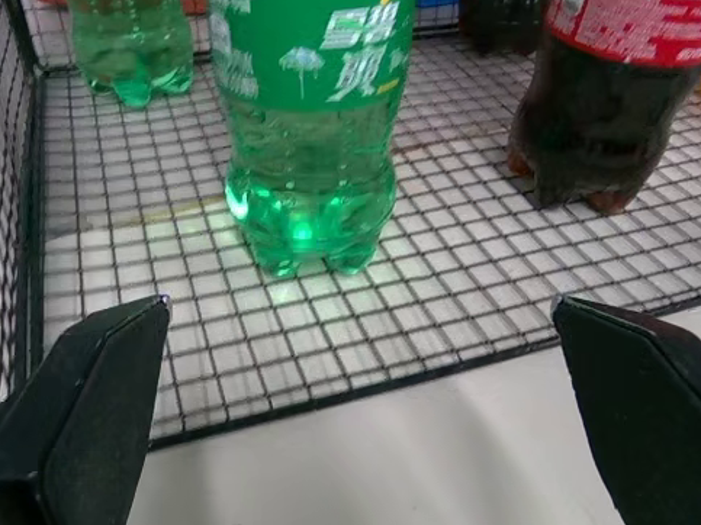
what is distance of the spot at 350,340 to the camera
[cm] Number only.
21.1
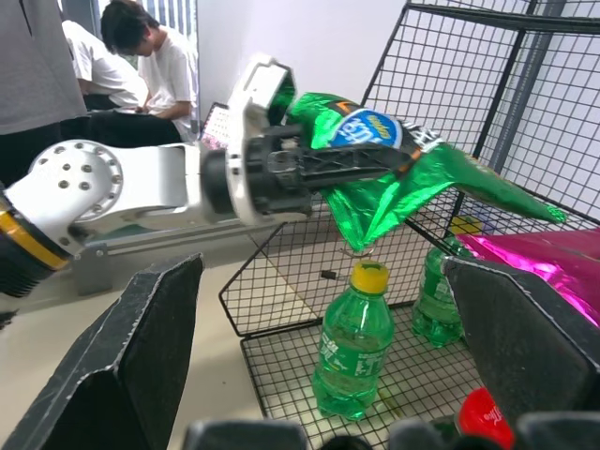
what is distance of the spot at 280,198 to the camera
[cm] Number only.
23.4
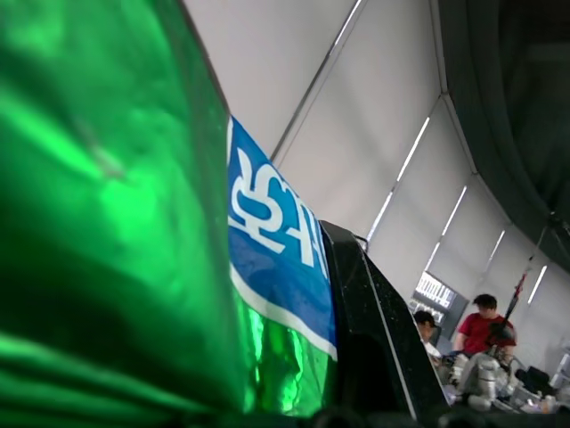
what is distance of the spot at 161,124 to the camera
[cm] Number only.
6.9
